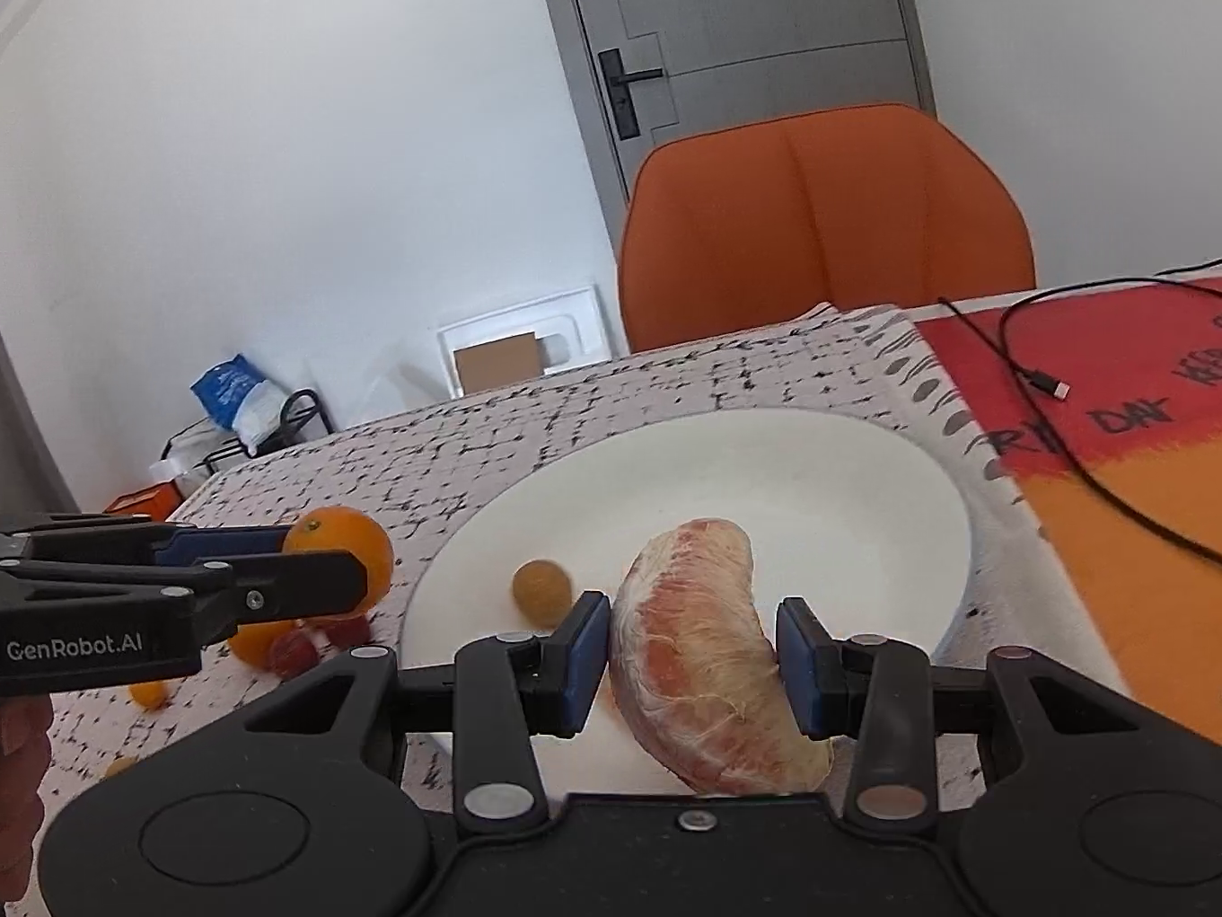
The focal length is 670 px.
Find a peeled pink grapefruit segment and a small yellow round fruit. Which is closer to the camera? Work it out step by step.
Peeled pink grapefruit segment: pixel (701, 646), depth ≈ 11.9 cm
Small yellow round fruit: pixel (542, 589), depth ≈ 25.0 cm
Compare the depths: 11.9 < 25.0
Closer to the camera: peeled pink grapefruit segment
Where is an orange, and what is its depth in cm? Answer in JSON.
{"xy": [340, 542], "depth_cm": 18.1}
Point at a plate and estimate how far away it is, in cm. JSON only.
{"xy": [858, 484], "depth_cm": 26.3}
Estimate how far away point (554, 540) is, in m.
0.290
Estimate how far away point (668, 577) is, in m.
0.134
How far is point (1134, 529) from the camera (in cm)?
23.4
